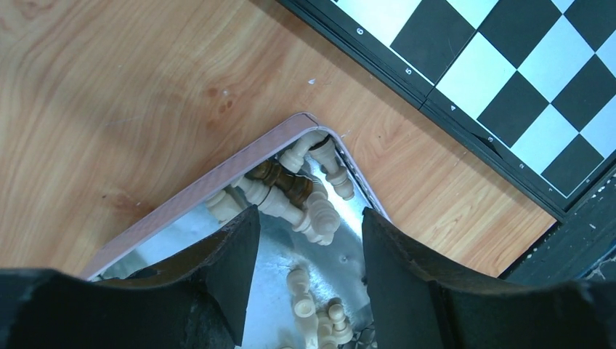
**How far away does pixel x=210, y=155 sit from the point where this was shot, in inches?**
7.7 in

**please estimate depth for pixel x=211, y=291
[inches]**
3.1 in

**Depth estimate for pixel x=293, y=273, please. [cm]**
22.7 cm

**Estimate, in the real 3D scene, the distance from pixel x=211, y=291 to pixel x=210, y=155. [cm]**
13.1 cm

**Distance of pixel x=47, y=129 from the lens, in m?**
0.176 m

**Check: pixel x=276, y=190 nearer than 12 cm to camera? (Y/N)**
N

